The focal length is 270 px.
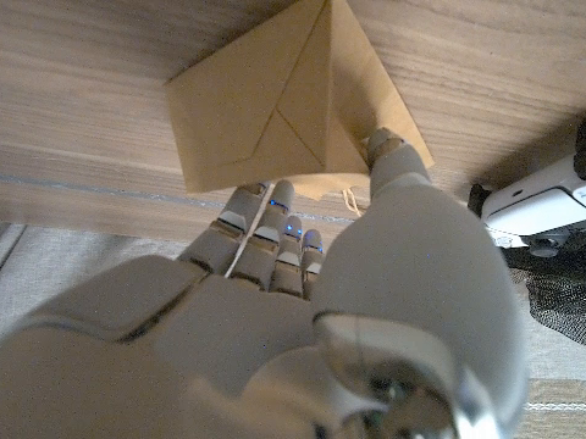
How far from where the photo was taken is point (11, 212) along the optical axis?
0.504 m

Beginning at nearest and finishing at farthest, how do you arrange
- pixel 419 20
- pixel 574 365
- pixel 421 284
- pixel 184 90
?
pixel 421 284
pixel 419 20
pixel 184 90
pixel 574 365

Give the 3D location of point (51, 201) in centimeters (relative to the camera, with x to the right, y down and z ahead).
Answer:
(-32.2, -2.1, 42.1)

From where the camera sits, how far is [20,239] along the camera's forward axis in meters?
0.584

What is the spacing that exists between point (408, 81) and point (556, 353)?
31.38 inches

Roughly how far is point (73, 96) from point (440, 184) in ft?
0.908

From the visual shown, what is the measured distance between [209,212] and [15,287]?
44.0 cm

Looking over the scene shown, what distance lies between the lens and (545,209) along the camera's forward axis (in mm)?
156

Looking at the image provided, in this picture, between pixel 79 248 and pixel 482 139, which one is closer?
pixel 482 139

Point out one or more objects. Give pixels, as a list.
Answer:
- paper bag [282,104]

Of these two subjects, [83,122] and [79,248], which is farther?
[79,248]

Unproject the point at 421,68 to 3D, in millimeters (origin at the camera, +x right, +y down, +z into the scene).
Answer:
(64, -69, 129)

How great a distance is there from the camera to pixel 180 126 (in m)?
0.155

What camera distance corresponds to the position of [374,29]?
11.3 centimetres

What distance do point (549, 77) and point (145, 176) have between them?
1.073 ft

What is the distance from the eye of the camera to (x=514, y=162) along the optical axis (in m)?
0.186

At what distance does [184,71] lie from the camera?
0.149 meters

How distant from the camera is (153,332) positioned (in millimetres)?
62
